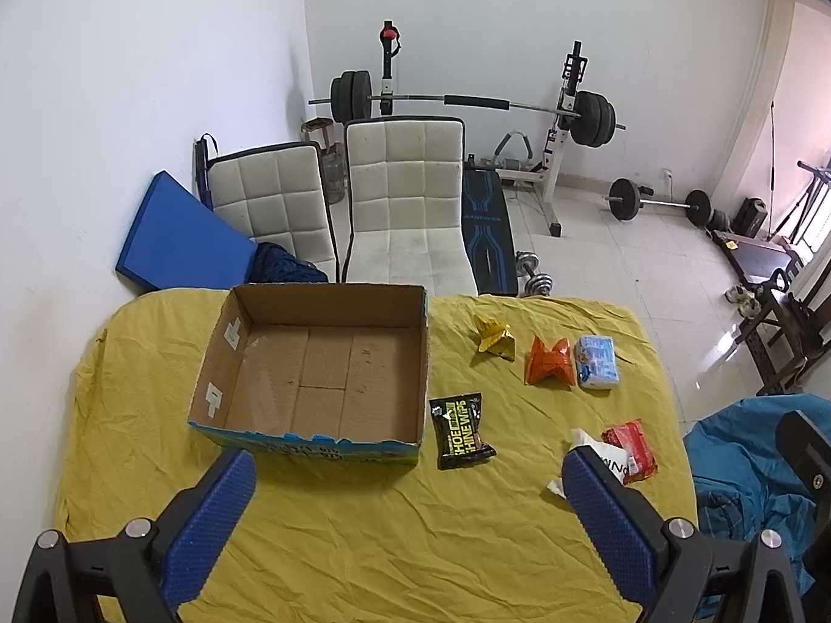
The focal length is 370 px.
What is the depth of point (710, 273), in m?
1.903
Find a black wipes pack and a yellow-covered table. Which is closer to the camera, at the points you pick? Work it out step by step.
Black wipes pack: at (461, 430), depth: about 56.1 cm
Yellow-covered table: at (374, 546), depth: about 46.2 cm
Compare the depths: 46.2 < 56.1
Answer: yellow-covered table
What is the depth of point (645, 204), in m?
2.289
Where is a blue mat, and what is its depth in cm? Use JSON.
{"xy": [184, 241], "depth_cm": 83.7}
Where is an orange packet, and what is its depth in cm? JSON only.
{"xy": [551, 361], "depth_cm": 60.3}
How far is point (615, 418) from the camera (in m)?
0.570
